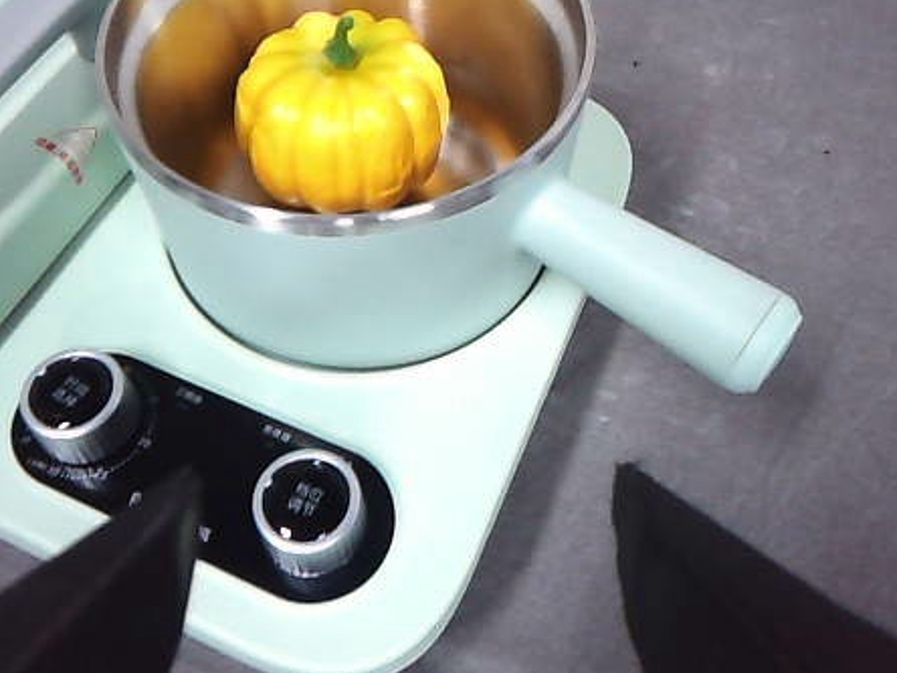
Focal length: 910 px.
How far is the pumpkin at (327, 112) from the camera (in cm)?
33.7
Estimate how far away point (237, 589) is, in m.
0.27
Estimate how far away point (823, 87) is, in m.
0.47
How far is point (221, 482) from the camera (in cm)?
29.3
